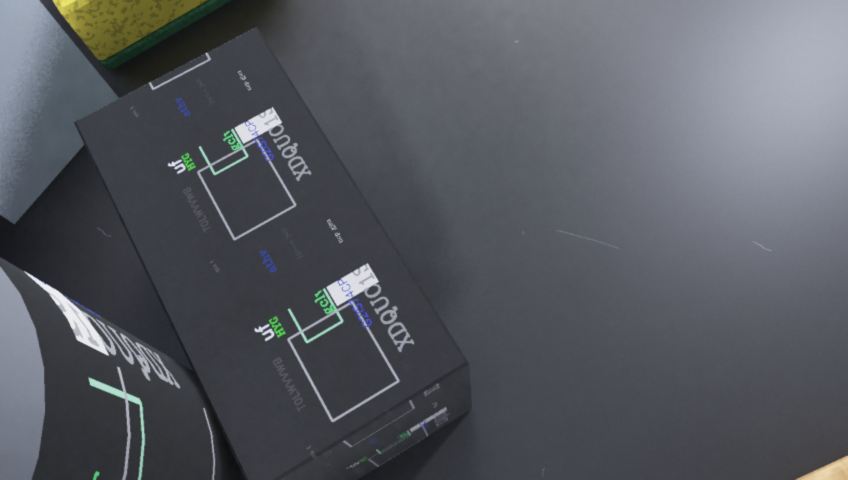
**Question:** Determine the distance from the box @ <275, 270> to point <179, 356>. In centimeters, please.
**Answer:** 8.8

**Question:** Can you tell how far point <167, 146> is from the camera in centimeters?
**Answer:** 22.0

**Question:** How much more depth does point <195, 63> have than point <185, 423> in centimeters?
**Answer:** 5.9

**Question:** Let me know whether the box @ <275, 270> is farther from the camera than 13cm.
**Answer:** yes

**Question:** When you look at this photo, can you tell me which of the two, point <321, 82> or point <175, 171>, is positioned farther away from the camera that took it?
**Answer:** point <321, 82>

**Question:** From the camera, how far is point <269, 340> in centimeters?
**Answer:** 19.7

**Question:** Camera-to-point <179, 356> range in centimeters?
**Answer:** 27.1

